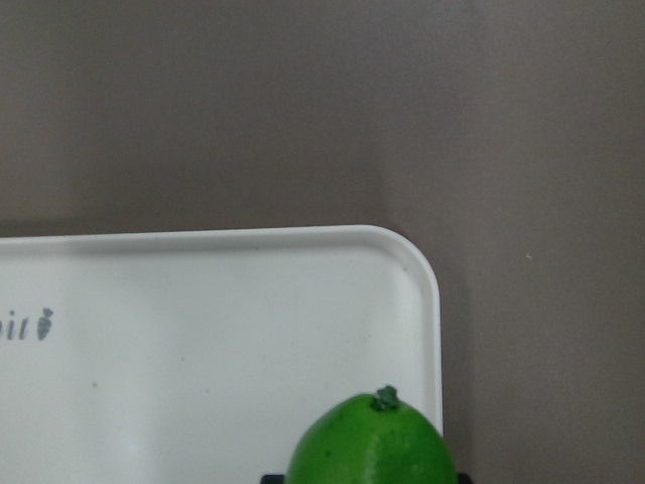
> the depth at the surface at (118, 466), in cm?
around 23.6 centimeters
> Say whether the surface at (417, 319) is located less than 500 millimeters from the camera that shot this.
yes
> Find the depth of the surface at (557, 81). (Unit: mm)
around 207 millimeters
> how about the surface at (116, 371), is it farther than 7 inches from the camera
yes
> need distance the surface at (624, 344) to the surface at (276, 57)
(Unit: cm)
around 20.9 centimeters
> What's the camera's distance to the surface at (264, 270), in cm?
around 22.2 centimeters
